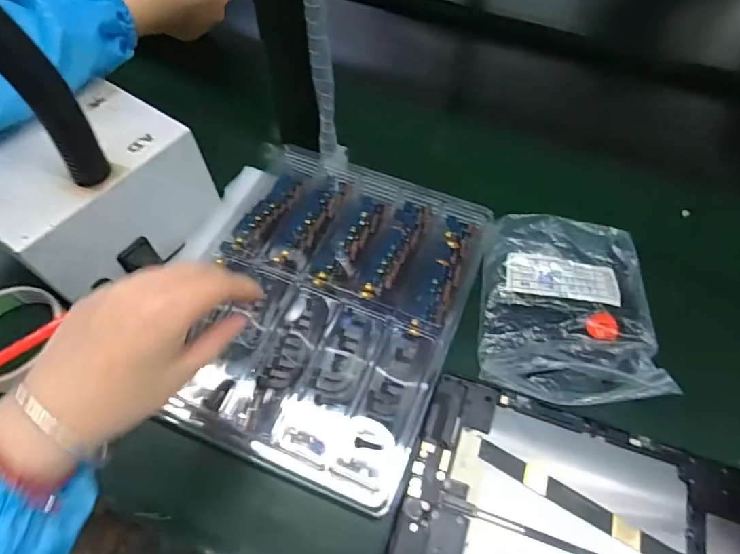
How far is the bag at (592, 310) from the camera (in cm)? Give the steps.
Edges: (480, 378), (672, 378)
Actual size ≈ 16.7 cm
Size in pixels = 672 - 480 = 192 px
Focal length ≈ 470 px
Depth = focal length × actual size / size in pixels = 470 × 16.7 / 192 = 40.9 cm
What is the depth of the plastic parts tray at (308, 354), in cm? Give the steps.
Edges: (364, 167), (256, 464)
Actual size ≈ 26.2 cm
Size in pixels = √((364 - 256)² + (464 - 167)²) = 316 px
Depth = focal length × actual size / size in pixels = 470 × 26.2 / 316 = 39.0 cm
